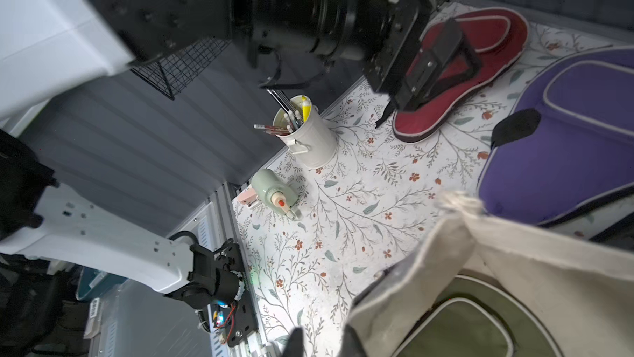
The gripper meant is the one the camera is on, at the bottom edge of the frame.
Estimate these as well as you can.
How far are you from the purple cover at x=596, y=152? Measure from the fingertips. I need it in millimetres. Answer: About 404mm from the purple cover at x=596, y=152.
